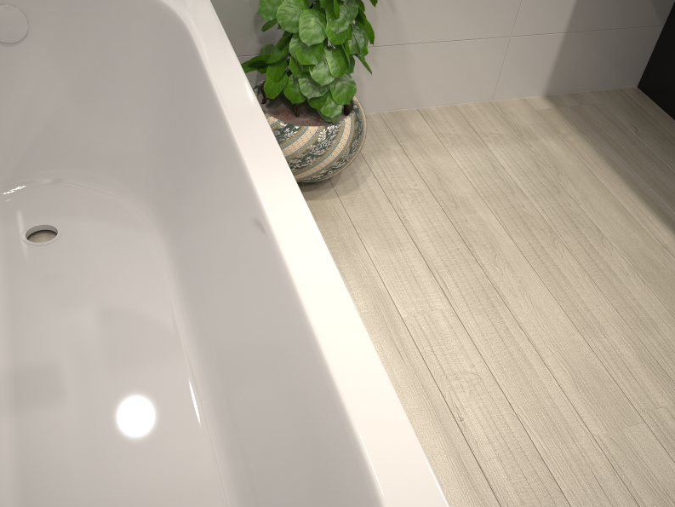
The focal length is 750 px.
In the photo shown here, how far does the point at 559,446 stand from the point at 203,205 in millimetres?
1043

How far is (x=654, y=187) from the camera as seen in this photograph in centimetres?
271

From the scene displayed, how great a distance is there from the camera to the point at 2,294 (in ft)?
6.42

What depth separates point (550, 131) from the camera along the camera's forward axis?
290cm

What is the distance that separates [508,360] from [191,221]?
922 millimetres

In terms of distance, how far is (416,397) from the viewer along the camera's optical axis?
193 centimetres

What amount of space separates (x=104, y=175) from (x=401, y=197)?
3.12ft

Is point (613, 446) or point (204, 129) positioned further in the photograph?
point (613, 446)

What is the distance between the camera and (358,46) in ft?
7.23

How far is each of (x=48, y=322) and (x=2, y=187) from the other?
56 cm

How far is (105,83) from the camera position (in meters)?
2.11

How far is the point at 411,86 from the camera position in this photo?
282 cm

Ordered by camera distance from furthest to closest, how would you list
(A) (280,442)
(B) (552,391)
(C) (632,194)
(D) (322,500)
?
1. (C) (632,194)
2. (B) (552,391)
3. (A) (280,442)
4. (D) (322,500)

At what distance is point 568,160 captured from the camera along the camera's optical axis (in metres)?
2.77

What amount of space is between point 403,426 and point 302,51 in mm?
1363

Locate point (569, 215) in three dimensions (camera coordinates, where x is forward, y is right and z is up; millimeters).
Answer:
(2538, 779, 129)

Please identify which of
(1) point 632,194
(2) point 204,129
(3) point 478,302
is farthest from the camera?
(1) point 632,194

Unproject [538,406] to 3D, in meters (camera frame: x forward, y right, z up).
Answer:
(1.95, 0.51, -0.39)

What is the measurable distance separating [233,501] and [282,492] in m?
0.29

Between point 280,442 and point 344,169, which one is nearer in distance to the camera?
point 280,442

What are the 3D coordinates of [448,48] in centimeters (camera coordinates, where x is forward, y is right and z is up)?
(275, 41, 75)

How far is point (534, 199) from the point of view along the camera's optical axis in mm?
2576

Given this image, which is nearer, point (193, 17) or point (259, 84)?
point (193, 17)
